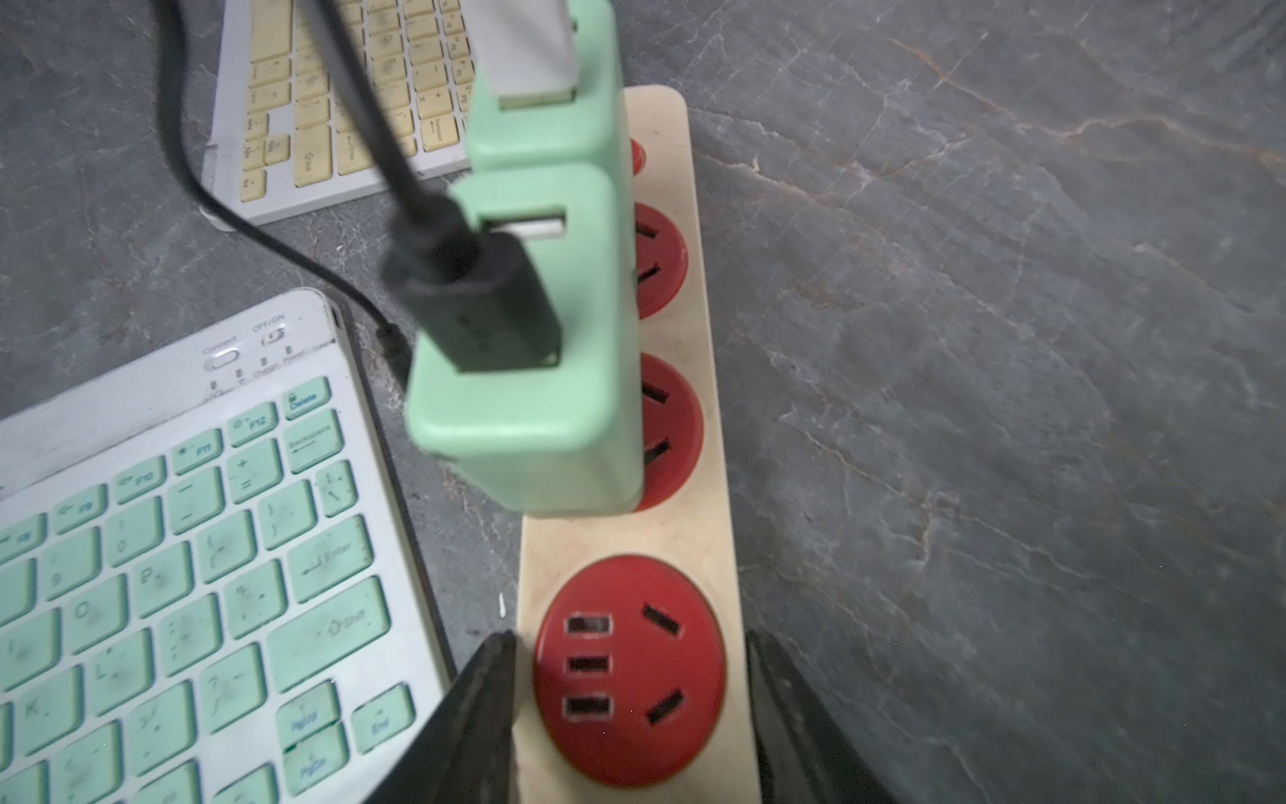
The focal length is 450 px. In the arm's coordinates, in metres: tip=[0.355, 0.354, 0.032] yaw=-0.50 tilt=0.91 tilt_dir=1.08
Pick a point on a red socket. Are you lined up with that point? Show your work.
Red socket: at (631, 668)
Spot straight below the gripper: (632, 656)
Offset right in the picture ≈ 0.000 m
Offset up in the picture ≈ -0.001 m
Picture right, in the arm's axes = (cos(yaw), sin(yaw)) = (cos(-0.50), sin(-0.50)) = (0.878, -0.479)
Picture up, in the arm's axes = (-sin(yaw), cos(yaw)) = (0.479, 0.878)
Move = offset right × picture right + offset up × picture up = 0.000 × (0.878, -0.479) + (-0.001) × (0.479, 0.878) = (0.000, -0.001) m
Target = tip + move = (0.355, 0.354) + (0.000, -0.001) = (0.355, 0.353) m
Length of the move = √(0.000² + (-0.001)²) = 0.001 m
Lined up (within 0.02 m)? 0.001 < 0.02, so yes
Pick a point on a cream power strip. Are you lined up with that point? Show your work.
Cream power strip: at (690, 544)
Spot straight below the gripper: (632, 656)
Offset right in the picture ≈ 0.012 m
Offset up in the picture ≈ 0.020 m
Picture right, in the arm's axes = (cos(yaw), sin(yaw)) = (cos(-0.50), sin(-0.50)) = (0.878, -0.479)
Picture up, in the arm's axes = (-sin(yaw), cos(yaw)) = (0.479, 0.878)
Move = offset right × picture right + offset up × picture up = 0.012 × (0.878, -0.479) + 0.020 × (0.479, 0.878) = (0.020, 0.012) m
Target = tip + move = (0.355, 0.354) + (0.020, 0.012) = (0.375, 0.366) m
Length of the move = √(0.020² + 0.012²) = 0.023 m
Lined up (within 0.02 m)? 0.023 ≥ 0.02, so no
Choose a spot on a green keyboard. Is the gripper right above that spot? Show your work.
Green keyboard: at (175, 558)
Spot straight below the gripper: (632, 656)
Offset right in the picture ≈ -0.127 m
Offset up in the picture ≈ 0.021 m
Picture right, in the arm's axes = (cos(yaw), sin(yaw)) = (cos(-0.50), sin(-0.50)) = (0.878, -0.479)
Picture up, in the arm's axes = (-sin(yaw), cos(yaw)) = (0.479, 0.878)
Move = offset right × picture right + offset up × picture up = -0.127 × (0.878, -0.479) + 0.021 × (0.479, 0.878) = (-0.101, 0.079) m
Target = tip + move = (0.355, 0.354) + (-0.101, 0.079) = (0.254, 0.433) m
Length of the move = √((-0.101)² + 0.079²) = 0.128 m
Lined up (within 0.02 m)? 0.128 ≥ 0.02, so no
